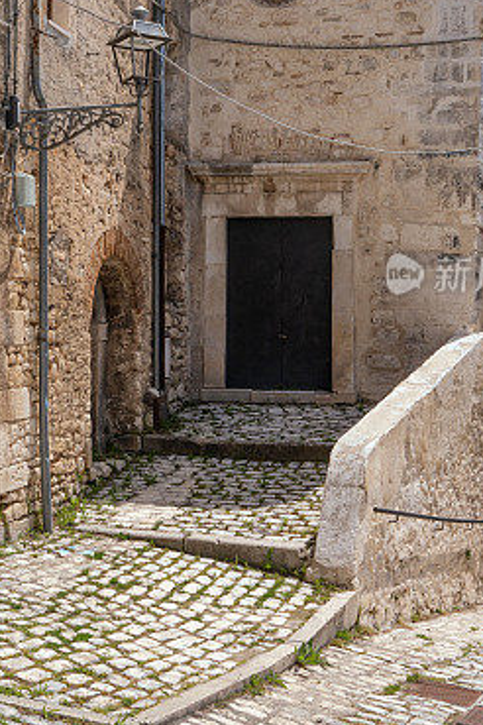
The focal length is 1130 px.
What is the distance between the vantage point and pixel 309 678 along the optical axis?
6.67 m

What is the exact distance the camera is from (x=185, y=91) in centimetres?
1385

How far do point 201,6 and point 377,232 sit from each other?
3.63 m

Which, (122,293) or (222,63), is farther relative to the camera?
(222,63)

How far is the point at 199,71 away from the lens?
13952 millimetres

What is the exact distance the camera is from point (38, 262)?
356 inches

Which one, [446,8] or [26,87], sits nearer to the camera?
[26,87]

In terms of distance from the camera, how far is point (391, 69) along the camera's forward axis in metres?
13.4

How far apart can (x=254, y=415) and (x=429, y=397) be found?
3.08 metres

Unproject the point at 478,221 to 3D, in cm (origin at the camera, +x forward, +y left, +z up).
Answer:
(1324, -274, 165)

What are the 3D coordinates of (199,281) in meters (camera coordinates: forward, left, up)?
(13.93, 0.52, 1.00)

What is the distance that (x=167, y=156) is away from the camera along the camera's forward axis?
13.1 m

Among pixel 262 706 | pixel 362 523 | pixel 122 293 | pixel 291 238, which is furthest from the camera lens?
pixel 291 238

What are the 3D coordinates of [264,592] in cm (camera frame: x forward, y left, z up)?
(796, -15, -157)

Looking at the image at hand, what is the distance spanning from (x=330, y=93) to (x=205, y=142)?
1.66m

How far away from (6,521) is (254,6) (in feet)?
26.0

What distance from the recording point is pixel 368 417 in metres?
9.60

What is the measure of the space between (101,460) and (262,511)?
2304 millimetres

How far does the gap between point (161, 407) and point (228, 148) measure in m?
3.55

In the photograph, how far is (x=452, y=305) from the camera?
43.5 ft

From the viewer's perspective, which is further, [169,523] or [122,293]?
[122,293]

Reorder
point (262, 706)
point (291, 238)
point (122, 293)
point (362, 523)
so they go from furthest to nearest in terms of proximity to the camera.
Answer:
point (291, 238)
point (122, 293)
point (362, 523)
point (262, 706)

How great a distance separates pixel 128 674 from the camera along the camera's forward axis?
5961 millimetres
